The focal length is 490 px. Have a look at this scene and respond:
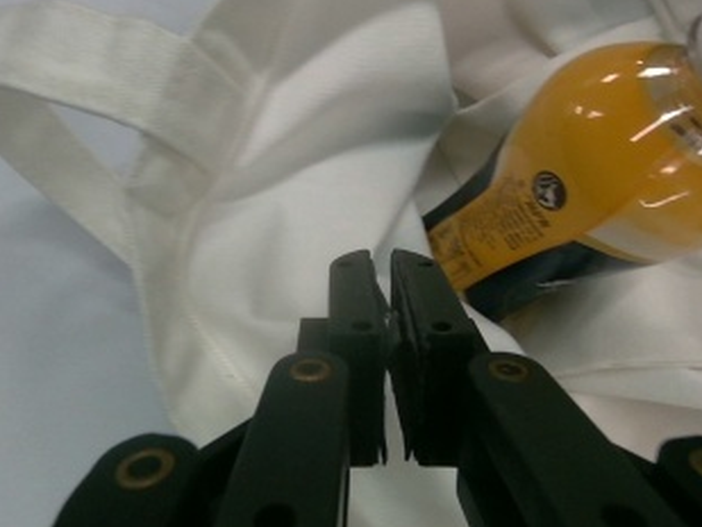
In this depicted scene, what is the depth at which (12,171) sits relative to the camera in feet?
0.651

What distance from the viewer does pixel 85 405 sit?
18.0cm

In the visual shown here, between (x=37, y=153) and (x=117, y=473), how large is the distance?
4.69 inches

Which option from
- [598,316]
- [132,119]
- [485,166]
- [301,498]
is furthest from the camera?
[598,316]

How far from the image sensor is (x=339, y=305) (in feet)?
0.283

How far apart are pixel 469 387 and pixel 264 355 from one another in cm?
10.1

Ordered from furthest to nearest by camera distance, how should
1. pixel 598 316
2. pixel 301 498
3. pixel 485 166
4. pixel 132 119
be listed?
pixel 598 316, pixel 485 166, pixel 132 119, pixel 301 498

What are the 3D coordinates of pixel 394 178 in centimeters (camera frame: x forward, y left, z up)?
(18.3, -1.6, 3.1)

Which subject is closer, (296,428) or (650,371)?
(296,428)

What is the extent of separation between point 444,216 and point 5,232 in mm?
172

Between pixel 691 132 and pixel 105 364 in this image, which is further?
pixel 105 364

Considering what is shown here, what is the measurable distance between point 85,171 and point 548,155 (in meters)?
0.139

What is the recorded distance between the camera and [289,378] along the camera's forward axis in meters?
0.068

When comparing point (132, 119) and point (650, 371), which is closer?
point (132, 119)

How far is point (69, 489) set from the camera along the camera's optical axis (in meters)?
0.171

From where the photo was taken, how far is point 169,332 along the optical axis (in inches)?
6.05

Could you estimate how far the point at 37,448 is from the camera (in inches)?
6.76

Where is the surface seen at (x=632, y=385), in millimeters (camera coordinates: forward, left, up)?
(173, -97, -42)

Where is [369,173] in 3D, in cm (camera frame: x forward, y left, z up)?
(18.1, -0.6, 3.3)

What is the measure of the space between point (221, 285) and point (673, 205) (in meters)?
0.129

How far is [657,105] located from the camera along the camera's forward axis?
4.38 inches

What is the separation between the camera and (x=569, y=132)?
0.394 ft
